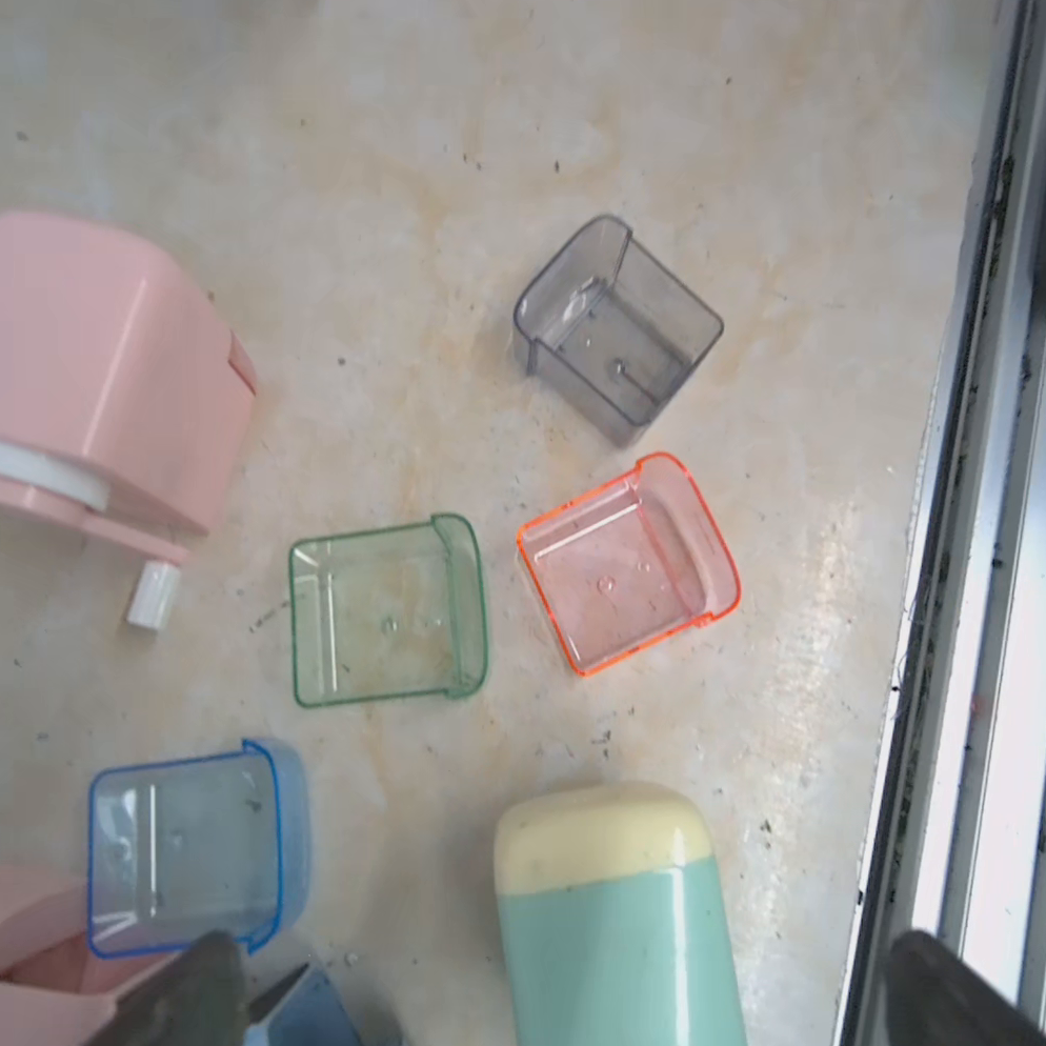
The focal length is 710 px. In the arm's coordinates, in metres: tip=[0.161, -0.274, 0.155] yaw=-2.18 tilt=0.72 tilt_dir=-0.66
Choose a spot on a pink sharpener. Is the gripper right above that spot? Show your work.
Pink sharpener: at (86, 365)
Going straight down, the gripper lands at: (532, 868)
Offset right in the picture: about -0.113 m
Offset up in the picture: about 0.115 m
Picture right, in the arm's axes = (cos(yaw), sin(yaw)) = (cos(-2.18), sin(-2.18)) = (-0.572, -0.820)
Picture up, in the arm's axes = (-sin(yaw), cos(yaw)) = (0.820, -0.572)
Move = offset right * picture right + offset up * picture up = -0.113 * (-0.572, -0.820) + 0.115 * (0.820, -0.572) = (0.159, 0.027) m
Target = tip + move = (0.161, -0.274) + (0.159, 0.027) = (0.320, -0.247) m
Length of the move = sqrt(0.159^2 + 0.027^2) = 0.161 m
Lined up (within 0.02 m)? 0.161 >= 0.02, so no
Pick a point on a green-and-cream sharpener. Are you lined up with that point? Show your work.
Green-and-cream sharpener: at (611, 978)
Going straight down, the gripper lands at: (532, 868)
Offset right in the picture: about 0.018 m
Offset up in the picture: about -0.021 m
Picture right, in the arm's axes = (cos(yaw), sin(yaw)) = (cos(-2.18), sin(-2.18)) = (-0.572, -0.820)
Picture up, in the arm's axes = (-sin(yaw), cos(yaw)) = (0.820, -0.572)
Move = offset right * picture right + offset up * picture up = 0.018 * (-0.572, -0.820) + (-0.021) * (0.820, -0.572) = (-0.028, -0.003) m
Target = tip + move = (0.161, -0.274) + (-0.028, -0.003) = (0.133, -0.277) m
Length of the move = sqrt((-0.028)^2 + (-0.003)^2) = 0.028 m
Lined up (within 0.02 m)? 0.028 >= 0.02, so no
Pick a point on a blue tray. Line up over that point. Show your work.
Blue tray: at (186, 846)
Going straight down, the gripper lands at: (532, 868)
Offset right in the picture: about -0.108 m
Offset up in the picture: about -0.002 m
Picture right, in the arm's axes = (cos(yaw), sin(yaw)) = (cos(-2.18), sin(-2.18)) = (-0.572, -0.820)
Picture up, in the arm's axes = (-sin(yaw), cos(yaw)) = (0.820, -0.572)
Move = offset right * picture right + offset up * picture up = -0.108 * (-0.572, -0.820) + (-0.002) * (0.820, -0.572) = (0.060, 0.090) m
Target = tip + move = (0.161, -0.274) + (0.060, 0.090) = (0.221, -0.184) m
Length of the move = sqrt(0.060^2 + 0.090^2) = 0.108 m
Lined up to begin with (within 0.02 m)? 0.108 >= 0.02, so no
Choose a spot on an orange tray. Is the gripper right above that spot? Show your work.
Orange tray: at (623, 561)
Going straight down, the gripper lands at: (532, 868)
Offset right in the picture: about 0.035 m
Offset up in the picture: about 0.085 m
Picture right, in the arm's axes = (cos(yaw), sin(yaw)) = (cos(-2.18), sin(-2.18)) = (-0.572, -0.820)
Picture up, in the arm's axes = (-sin(yaw), cos(yaw)) = (0.820, -0.572)
Move = offset right * picture right + offset up * picture up = 0.035 * (-0.572, -0.820) + 0.085 * (0.820, -0.572) = (0.050, -0.077) m
Target = tip + move = (0.161, -0.274) + (0.050, -0.077) = (0.211, -0.351) m
Length of the move = sqrt(0.050^2 + (-0.077)^2) = 0.092 m
Lined up (within 0.02 m)? 0.092 >= 0.02, so no
